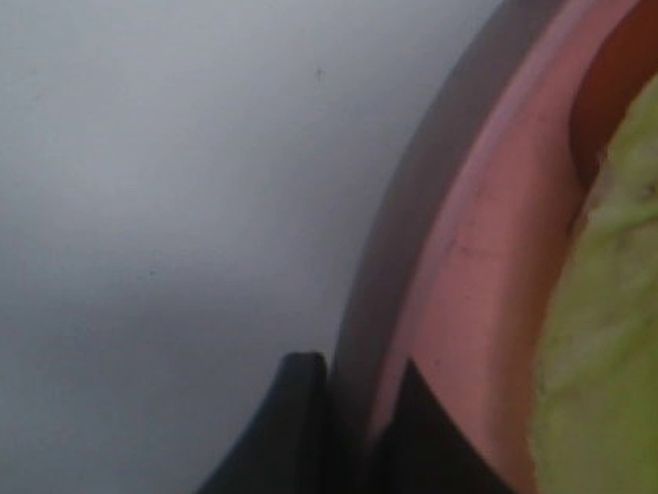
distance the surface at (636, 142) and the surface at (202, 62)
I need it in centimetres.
Around 13.5 cm

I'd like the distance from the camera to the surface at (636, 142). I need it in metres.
Around 0.118 m

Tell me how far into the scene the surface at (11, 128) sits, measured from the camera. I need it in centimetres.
Around 20.5 cm

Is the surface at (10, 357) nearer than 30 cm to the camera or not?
Yes

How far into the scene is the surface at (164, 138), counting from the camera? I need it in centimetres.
Around 22.2 cm

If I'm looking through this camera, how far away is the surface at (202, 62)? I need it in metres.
Around 0.219 m

